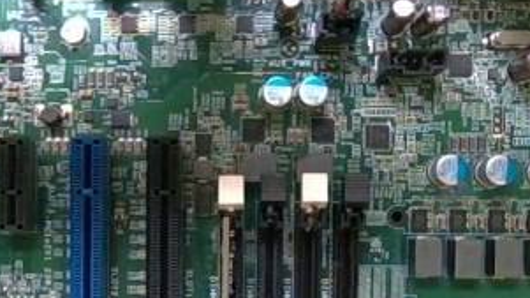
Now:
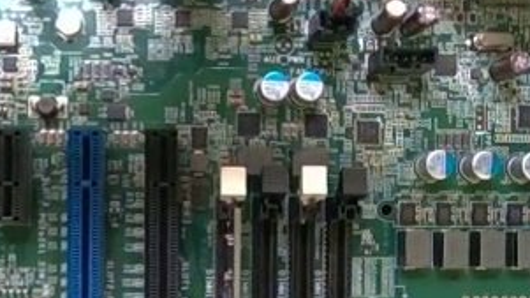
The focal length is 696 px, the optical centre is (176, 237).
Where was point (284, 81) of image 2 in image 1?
[287, 86]
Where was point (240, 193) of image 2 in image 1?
[238, 201]
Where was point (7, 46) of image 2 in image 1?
[13, 56]
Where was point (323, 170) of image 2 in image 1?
[323, 177]
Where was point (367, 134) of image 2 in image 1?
[376, 139]
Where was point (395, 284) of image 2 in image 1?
[406, 293]
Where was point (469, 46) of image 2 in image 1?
[486, 45]
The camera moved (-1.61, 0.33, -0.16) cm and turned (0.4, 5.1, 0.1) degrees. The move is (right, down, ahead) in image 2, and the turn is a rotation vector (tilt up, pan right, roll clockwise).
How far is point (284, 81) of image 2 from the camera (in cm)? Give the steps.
In image 1: (287, 86)
Lens distortion: small
Corrected for the turn = (287, 86) rotated by (-0.4, -5.1, -0.1) degrees = (224, 92)
Shift in x = 224 - 284 = -60 px
Pixels from centre = 224 - 176 = 48 px
Depth = (focal length · move right - pixels from centre · move ahead) / shift = (696 · (-1.61) - 48 · (-0.16)) / (-60) = (-1120.56 - (-7.68)) / (-60) = -1112.88 / (-60) = 18.5 cm
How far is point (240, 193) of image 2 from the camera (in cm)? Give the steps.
In image 1: (238, 201)
Lens distortion: small
Corrected for the turn = (238, 201) rotated by (-0.4, -5.1, -0.1) degrees = (176, 206)
Shift in x = 176 - 240 = -64 px
Pixels from centre = 176 - 176 = 0 px
Depth = (focal length · move right - pixels from centre · move ahead) / shift = (696 · (-1.61) - 0 · (-0.16)) / (-64) = (-1120.56 - 0) / (-64) = -1120.56 / (-64) = 17.5 cm
